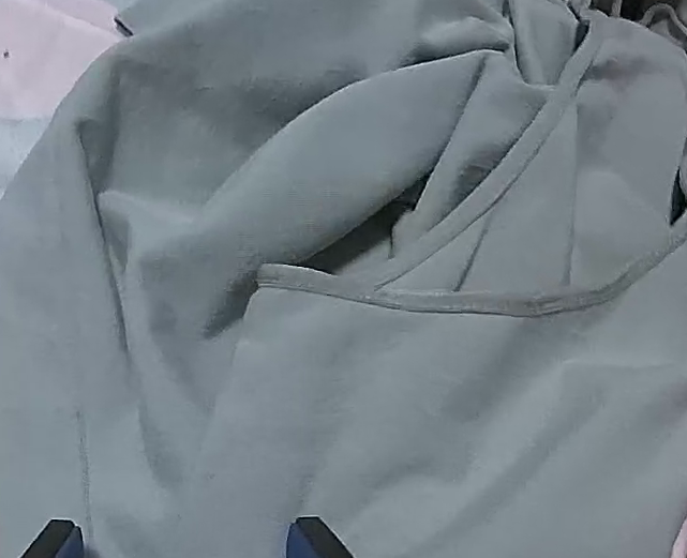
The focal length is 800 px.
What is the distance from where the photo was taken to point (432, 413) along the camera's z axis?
6.79 inches

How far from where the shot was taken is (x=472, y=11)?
0.869 feet

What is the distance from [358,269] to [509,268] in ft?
0.132

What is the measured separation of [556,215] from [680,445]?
6.8 centimetres

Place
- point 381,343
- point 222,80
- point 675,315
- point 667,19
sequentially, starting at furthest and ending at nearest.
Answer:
point 667,19 → point 222,80 → point 675,315 → point 381,343

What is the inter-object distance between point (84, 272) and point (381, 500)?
0.102 metres

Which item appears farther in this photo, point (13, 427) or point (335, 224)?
point (335, 224)

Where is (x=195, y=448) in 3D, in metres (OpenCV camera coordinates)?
(-0.034, 0.039, 0.179)

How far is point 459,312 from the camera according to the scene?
18.5cm

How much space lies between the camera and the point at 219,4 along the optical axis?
0.753 ft

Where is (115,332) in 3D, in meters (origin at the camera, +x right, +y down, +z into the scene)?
(-0.059, 0.014, 0.202)

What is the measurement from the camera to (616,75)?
255mm

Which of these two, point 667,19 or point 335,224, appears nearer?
point 335,224

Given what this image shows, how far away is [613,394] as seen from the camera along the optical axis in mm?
183

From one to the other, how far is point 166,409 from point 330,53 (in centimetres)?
12.5

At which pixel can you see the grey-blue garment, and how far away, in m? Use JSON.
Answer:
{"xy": [400, 274], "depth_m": 0.200}

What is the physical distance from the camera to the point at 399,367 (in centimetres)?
17.6

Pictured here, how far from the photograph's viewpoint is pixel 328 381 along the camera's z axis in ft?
0.564
